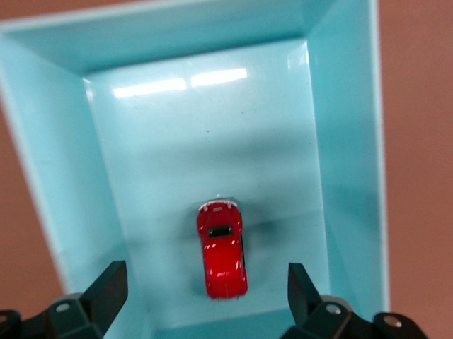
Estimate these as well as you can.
Euclidean distance, fingertips → the blue box at <151, 109>?
=> 17.2 cm.
Work out how far left or right the toy at <219, 220> is from the claw.
=> 0.4 cm to the right, more or less.
Compute the depth of the toy at <219, 220> in camera coordinates.
=> Around 26.3 cm.
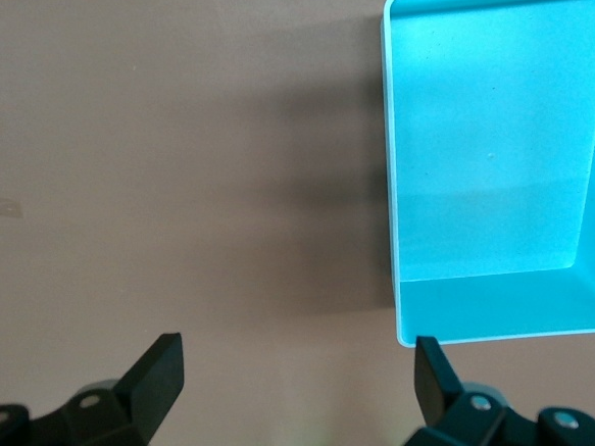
Euclidean distance, fingertips → the blue box at <517, 79>?
=> 35.3 cm.
